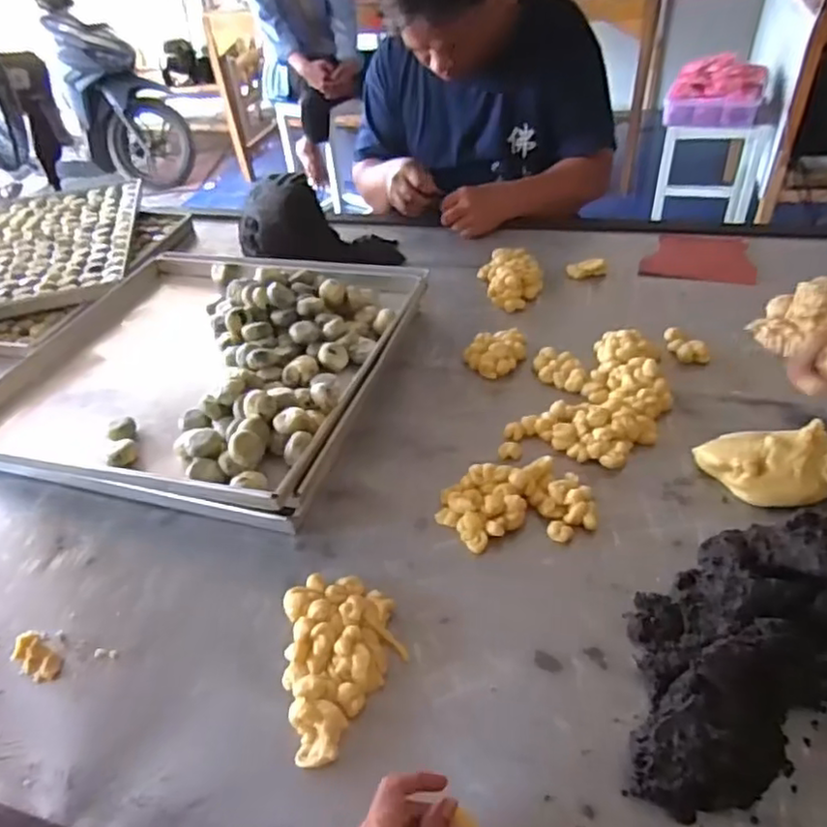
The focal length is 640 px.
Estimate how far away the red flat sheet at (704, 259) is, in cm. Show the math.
Edges: (641, 260), (756, 270)
Physical size ~ 19.5 cm
Size in pixels = sqrt((756 - 641)**2 + (270 - 260)**2) = 115 px
Distance = focal length * physical size / size in pixels = 640 * 19.5 / 115 = 108.5 cm
